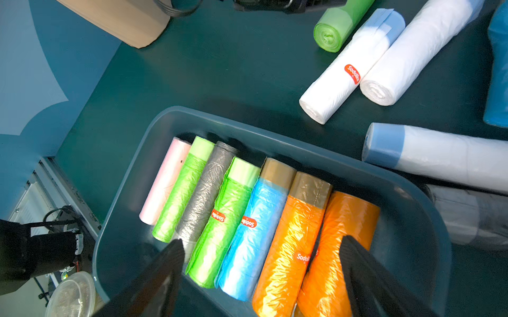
- I need to point straight at the bright green roll at (339, 20). How much left/right, how much up/down?
A) right: 10.8 centimeters, then up: 12.7 centimeters B) left: 10.8 centimeters, then up: 12.7 centimeters C) right: 10.8 centimeters, then down: 12.7 centimeters D) left: 10.8 centimeters, then down: 12.7 centimeters
- A)
- The grey roll at (193, 220) on the left side of the tool?
A) No B) Yes
- B)
- find the forward offset of the grey roll at (193, 220) from the fingertips along the tool axis
A) 60.4 centimeters B) 19.4 centimeters C) 11.0 centimeters D) 34.2 centimeters
- C)
- Checking: how far is the bright green roll at (339, 20) from my camera right now?
A) 15.6 centimeters B) 10.3 centimeters C) 35.8 centimeters D) 23.6 centimeters
- D)
